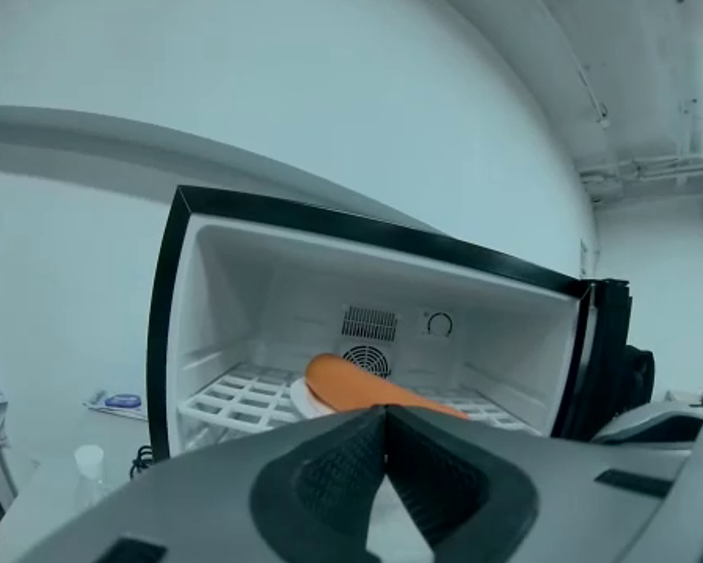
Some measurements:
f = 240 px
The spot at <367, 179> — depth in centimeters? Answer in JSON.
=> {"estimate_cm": 74.4}
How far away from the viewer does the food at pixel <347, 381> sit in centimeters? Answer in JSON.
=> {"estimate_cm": 20.6}
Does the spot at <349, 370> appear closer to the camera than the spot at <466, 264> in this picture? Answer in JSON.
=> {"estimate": false}
